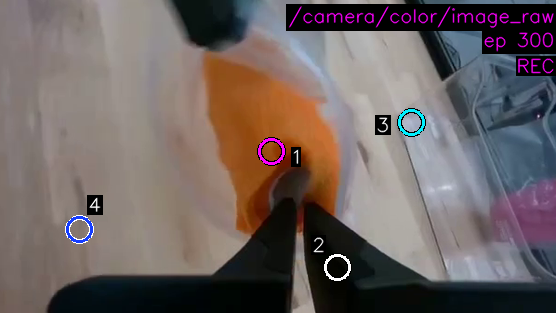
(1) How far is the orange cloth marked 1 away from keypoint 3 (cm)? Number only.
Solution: 31.0
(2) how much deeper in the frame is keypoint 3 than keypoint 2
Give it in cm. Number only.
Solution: 30.9
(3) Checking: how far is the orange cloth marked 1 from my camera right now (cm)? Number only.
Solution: 11.9
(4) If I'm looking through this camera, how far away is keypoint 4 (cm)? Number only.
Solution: 17.4
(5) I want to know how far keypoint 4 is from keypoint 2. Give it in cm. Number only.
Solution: 17.0
